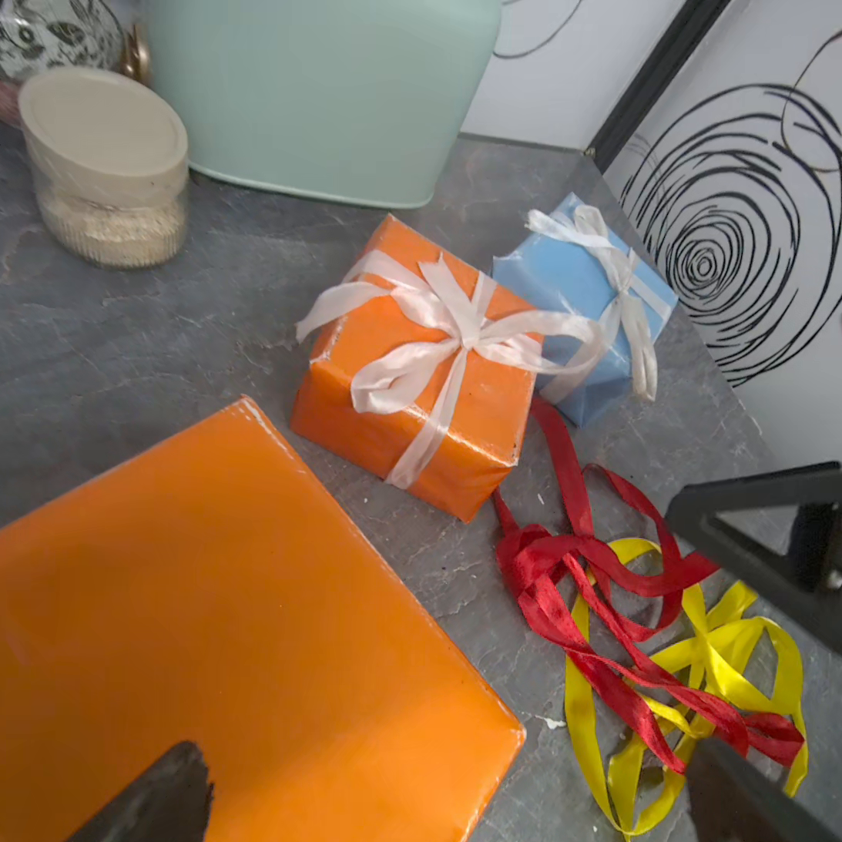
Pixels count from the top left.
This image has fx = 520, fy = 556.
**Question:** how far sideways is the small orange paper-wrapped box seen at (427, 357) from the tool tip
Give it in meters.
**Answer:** left 0.010

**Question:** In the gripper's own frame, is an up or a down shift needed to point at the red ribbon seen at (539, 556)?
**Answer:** down

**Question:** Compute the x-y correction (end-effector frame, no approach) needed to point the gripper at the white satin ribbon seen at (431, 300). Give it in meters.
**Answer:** left 0.008, up 0.030

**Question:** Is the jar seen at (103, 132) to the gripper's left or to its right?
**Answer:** left

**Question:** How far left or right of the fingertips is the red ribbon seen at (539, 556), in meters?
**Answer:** right 0.066

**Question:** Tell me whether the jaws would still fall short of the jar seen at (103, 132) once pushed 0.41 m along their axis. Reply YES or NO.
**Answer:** NO

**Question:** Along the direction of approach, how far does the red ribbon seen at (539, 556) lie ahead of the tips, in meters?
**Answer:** 0.233

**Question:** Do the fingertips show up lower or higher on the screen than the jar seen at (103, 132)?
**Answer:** lower

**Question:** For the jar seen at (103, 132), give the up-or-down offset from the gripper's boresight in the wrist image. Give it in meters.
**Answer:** up 0.114

